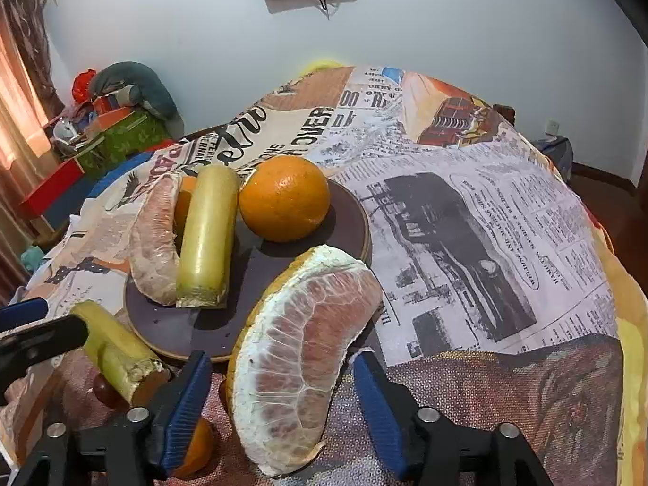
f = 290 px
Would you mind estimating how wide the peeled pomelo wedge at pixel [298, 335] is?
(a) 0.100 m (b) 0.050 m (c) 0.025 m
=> b
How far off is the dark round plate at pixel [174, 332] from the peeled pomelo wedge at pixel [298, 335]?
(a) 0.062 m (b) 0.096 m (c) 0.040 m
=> b
